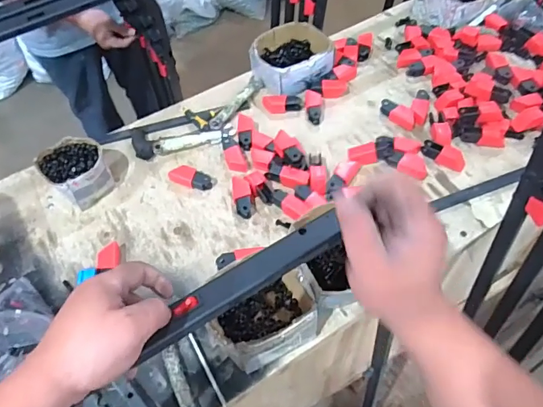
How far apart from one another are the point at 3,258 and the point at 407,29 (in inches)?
43.58

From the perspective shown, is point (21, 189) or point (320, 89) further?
point (320, 89)

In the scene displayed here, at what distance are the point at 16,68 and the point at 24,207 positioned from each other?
1.917 meters

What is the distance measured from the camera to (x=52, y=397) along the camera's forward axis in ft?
1.020

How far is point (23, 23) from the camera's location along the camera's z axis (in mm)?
720

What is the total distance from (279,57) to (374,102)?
0.865 feet

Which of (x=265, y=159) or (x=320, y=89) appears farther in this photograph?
(x=320, y=89)

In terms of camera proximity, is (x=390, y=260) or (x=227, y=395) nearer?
(x=390, y=260)

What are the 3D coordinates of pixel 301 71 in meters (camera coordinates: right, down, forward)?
(0.069, -0.301, 1.008)

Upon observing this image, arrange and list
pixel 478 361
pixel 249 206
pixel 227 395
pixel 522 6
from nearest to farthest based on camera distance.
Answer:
pixel 478 361 → pixel 227 395 → pixel 249 206 → pixel 522 6

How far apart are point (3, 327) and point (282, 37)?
0.864m

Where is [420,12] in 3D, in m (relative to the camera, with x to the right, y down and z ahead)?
(0.416, -0.534, 1.242)

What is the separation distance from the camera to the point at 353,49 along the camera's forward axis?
1124 millimetres

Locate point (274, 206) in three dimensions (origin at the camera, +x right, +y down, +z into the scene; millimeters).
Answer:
(5, 6, 862)

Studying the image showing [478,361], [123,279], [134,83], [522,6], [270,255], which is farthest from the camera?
[134,83]

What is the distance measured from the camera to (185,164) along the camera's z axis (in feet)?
3.065

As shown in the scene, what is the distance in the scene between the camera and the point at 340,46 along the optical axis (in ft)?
3.772

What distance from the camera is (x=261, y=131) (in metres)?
0.993

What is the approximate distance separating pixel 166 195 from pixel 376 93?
556 millimetres

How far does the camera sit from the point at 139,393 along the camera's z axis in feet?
2.195

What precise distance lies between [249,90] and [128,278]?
2.361ft

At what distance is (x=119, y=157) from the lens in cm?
94.1

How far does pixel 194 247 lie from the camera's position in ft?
2.678
